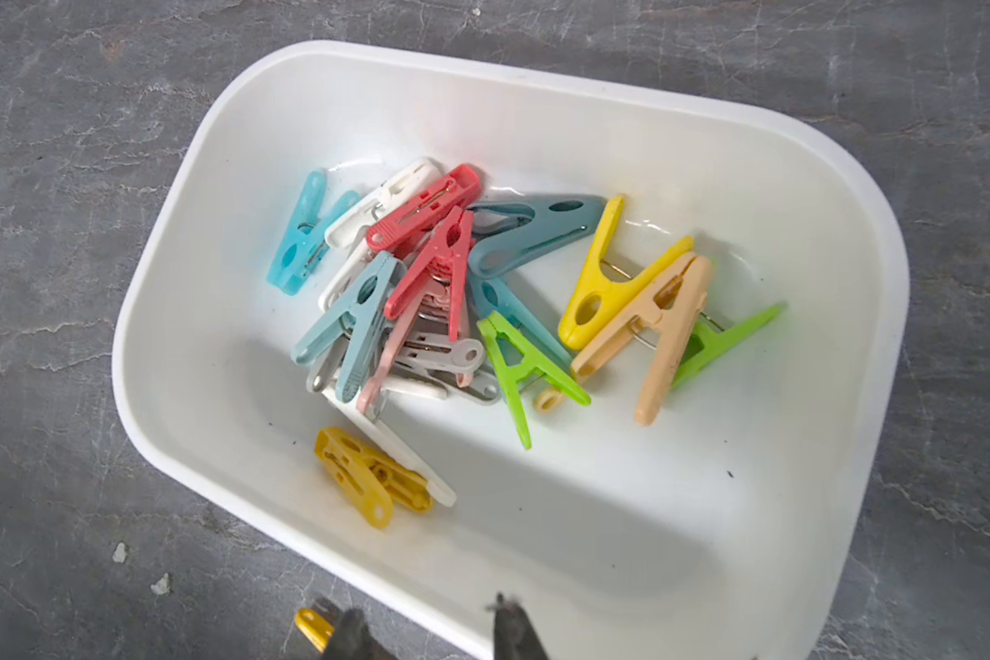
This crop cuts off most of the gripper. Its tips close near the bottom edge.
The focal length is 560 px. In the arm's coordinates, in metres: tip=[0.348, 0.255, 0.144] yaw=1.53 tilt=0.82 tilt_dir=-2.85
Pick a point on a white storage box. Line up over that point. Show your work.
White storage box: at (162, 256)
Spot straight below the gripper: (533, 574)
Gap right in the image ~ -0.133 m
Gap up in the image ~ 0.110 m
Image right, in the arm's axes = (cos(yaw), sin(yaw)) = (cos(1.53), sin(1.53)) = (0.041, 0.999)
Image up, in the arm's axes = (-sin(yaw), cos(yaw)) = (-0.999, 0.041)
Move = gap right * image right + gap up * image up = -0.133 * (0.041, 0.999) + 0.110 * (-0.999, 0.041) = (-0.115, -0.128) m
Target = tip + move = (0.348, 0.255) + (-0.115, -0.128) = (0.233, 0.127) m
Distance to move = sqrt((-0.115)**2 + (-0.128)**2) = 0.172 m
Already lined up (within 0.02 m)? 0.172 >= 0.02, so no
